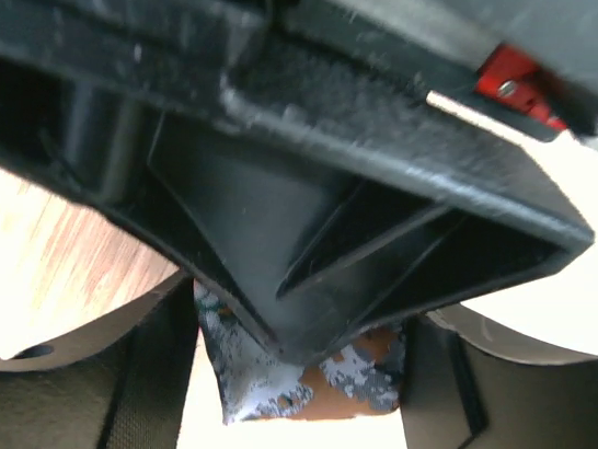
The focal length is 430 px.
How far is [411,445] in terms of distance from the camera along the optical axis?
0.373 feet

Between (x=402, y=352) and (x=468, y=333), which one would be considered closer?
(x=468, y=333)

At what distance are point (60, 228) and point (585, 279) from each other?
191 millimetres

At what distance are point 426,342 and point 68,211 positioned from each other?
0.12 meters

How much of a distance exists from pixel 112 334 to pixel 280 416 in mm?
58

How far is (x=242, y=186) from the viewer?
0.07m

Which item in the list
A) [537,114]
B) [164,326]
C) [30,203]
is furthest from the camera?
[30,203]

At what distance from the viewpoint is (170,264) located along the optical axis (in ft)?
0.50

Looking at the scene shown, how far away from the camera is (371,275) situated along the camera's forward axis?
0.273 ft

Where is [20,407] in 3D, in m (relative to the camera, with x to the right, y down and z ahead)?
(-0.033, 0.022, 0.051)

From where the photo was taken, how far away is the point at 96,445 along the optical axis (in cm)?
7.0

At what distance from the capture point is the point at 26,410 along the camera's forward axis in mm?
52

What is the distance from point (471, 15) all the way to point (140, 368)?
86mm

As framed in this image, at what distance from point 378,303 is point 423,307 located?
0.043 feet

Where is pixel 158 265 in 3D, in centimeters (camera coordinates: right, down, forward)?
(-4.9, 1.4, 15.2)

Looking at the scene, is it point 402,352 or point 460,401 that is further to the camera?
point 402,352

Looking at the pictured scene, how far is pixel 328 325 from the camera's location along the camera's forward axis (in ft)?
0.32

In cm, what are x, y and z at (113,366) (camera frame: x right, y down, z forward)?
(-3.3, 2.5, 7.6)

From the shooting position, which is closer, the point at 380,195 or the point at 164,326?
the point at 380,195

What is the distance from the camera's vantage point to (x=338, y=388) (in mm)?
117

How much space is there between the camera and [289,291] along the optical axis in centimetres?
8.2

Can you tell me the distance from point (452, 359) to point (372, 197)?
0.129 ft

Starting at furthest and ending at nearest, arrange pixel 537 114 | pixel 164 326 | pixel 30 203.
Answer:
pixel 30 203 > pixel 164 326 > pixel 537 114
